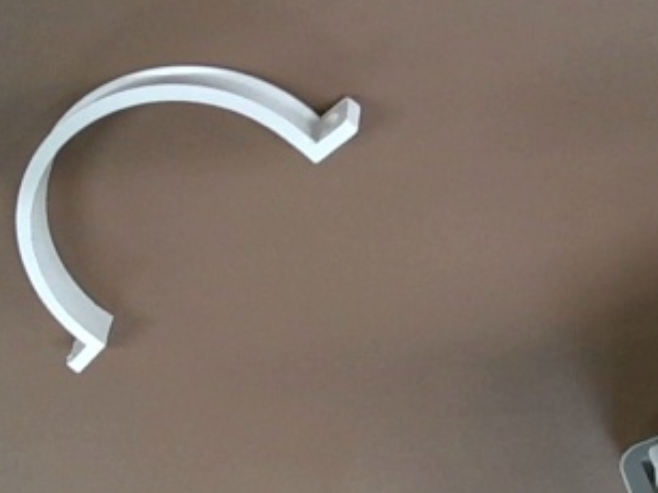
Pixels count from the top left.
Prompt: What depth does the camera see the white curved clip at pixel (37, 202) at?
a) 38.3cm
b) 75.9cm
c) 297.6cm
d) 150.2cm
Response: a)

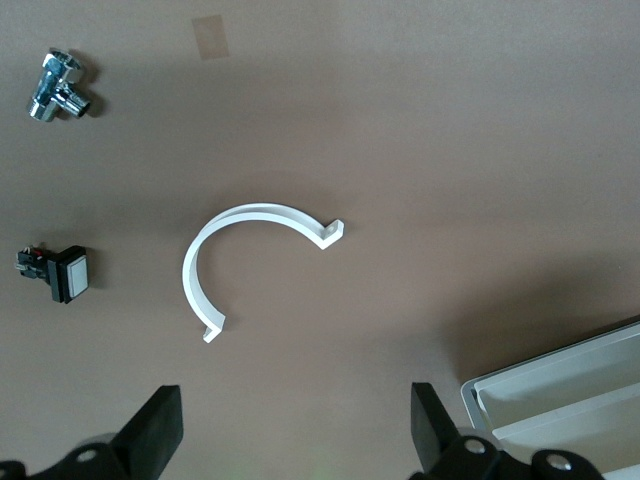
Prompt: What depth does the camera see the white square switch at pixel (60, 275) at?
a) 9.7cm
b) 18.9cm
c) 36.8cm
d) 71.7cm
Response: c)

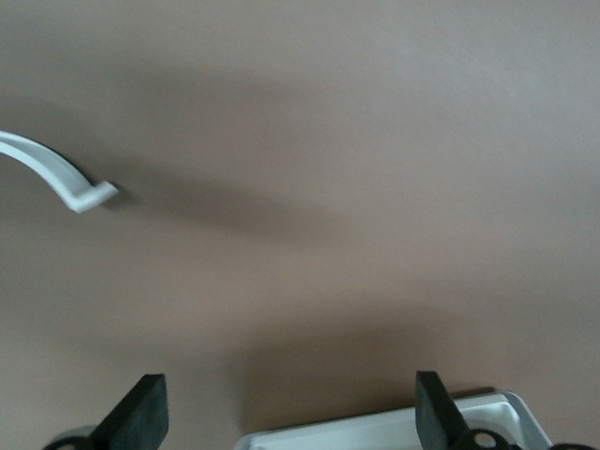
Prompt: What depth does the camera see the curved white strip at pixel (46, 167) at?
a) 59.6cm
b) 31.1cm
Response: b)

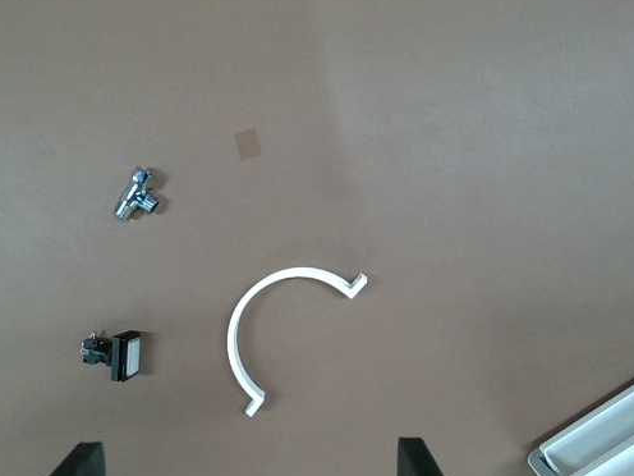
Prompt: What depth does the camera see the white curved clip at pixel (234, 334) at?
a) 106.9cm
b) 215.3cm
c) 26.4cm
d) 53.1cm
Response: d)

